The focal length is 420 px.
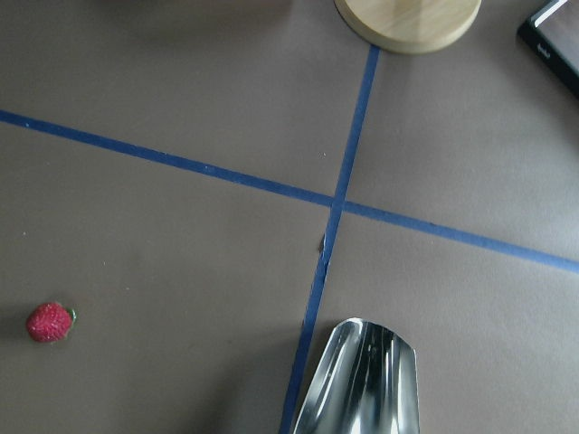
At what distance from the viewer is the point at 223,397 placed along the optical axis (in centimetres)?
34.6

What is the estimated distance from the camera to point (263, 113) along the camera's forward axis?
1.264 feet

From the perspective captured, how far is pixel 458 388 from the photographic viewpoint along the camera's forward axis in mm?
357

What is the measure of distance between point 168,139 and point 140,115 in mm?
35

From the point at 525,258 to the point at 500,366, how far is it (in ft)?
0.322

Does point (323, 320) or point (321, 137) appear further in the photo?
point (321, 137)

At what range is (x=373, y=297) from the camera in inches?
14.34

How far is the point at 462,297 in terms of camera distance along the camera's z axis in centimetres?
36.8

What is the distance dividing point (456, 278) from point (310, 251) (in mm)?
131

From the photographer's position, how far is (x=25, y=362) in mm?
343

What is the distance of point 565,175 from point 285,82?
276 millimetres

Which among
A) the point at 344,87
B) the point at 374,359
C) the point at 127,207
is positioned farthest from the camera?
the point at 344,87

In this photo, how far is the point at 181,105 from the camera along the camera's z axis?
0.383m

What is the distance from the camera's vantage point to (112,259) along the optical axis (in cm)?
35.9

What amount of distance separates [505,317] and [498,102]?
7.88 inches

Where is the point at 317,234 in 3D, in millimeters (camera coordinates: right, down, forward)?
(24, 17, 370)

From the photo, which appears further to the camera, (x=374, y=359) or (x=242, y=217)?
(x=242, y=217)

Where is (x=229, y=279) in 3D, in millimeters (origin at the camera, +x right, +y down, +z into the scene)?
(-53, 55, 361)

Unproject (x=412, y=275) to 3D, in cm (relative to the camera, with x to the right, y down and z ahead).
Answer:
(10.7, 5.3, 36.9)

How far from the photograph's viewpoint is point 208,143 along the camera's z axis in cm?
37.9

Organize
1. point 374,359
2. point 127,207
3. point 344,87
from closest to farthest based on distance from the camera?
point 374,359 → point 127,207 → point 344,87

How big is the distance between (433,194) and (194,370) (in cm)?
25.9

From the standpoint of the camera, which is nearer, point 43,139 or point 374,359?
point 374,359
